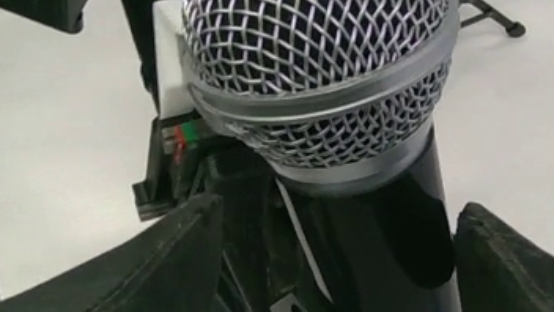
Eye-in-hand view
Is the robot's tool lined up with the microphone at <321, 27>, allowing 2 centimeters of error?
no
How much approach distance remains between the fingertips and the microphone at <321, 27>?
about 6 millimeters
